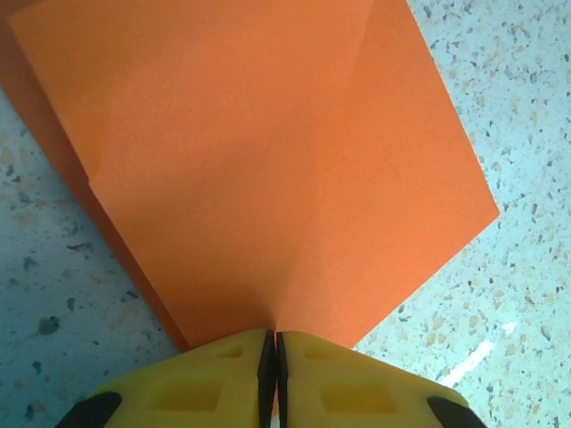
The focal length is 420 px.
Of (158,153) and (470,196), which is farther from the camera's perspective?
(470,196)

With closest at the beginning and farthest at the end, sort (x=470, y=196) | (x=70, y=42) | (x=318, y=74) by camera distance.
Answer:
1. (x=70, y=42)
2. (x=318, y=74)
3. (x=470, y=196)

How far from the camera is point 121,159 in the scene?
0.077 m

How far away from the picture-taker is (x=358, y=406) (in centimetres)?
7.2

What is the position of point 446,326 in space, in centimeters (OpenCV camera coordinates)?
(4.5, 3.1, 11.8)

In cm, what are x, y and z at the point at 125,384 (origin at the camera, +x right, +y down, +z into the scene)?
(-2.6, 2.7, 6.6)

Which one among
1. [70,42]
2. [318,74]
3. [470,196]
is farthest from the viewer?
[470,196]

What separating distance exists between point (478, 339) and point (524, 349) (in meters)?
0.021

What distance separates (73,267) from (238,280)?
33mm

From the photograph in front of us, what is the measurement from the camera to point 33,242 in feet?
0.245

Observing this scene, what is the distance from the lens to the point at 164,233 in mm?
82

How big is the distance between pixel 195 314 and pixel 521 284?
101 millimetres

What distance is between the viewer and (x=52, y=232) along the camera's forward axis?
0.076 meters

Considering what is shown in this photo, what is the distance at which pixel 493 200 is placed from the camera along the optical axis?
12.4cm

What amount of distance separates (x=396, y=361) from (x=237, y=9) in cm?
9.4

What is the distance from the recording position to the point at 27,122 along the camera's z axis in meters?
0.072

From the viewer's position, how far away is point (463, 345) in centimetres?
12.1

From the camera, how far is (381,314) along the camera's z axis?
0.355ft

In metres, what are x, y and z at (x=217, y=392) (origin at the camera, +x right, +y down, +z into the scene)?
(-0.011, 0.030, 0.070)

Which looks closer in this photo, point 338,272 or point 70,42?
point 70,42

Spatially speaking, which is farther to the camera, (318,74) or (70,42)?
(318,74)
